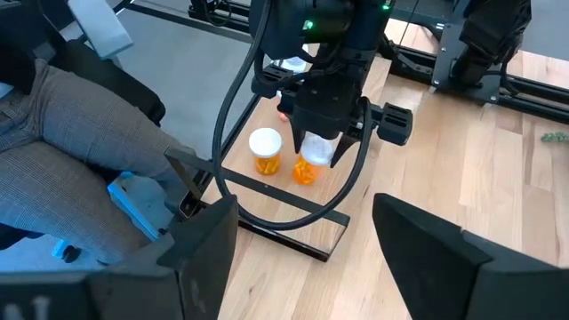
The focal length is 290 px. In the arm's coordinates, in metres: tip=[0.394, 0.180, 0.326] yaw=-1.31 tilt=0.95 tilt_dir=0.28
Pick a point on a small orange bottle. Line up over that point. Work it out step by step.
Small orange bottle: at (265, 140)
Where the gripper would land: (298, 305)
Offset right in the image ≈ -0.043 m
Offset up in the image ≈ 0.188 m
Image right, in the arm's axes = (cos(yaw), sin(yaw)) = (cos(-1.31), sin(-1.31)) = (0.258, -0.966)
Image up, in the arm's axes = (-sin(yaw), cos(yaw)) = (0.966, 0.258)
Move = offset right × image right + offset up × image up = -0.043 × (0.258, -0.966) + 0.188 × (0.966, 0.258) = (0.171, 0.090) m
Goal = tip + move = (0.394, 0.180) + (0.171, 0.090) = (0.565, 0.270) m
Distance to move = √(0.171² + 0.090²) = 0.193 m
Lined up to begin with (within 0.02 m)? 0.193 ≥ 0.02, so no
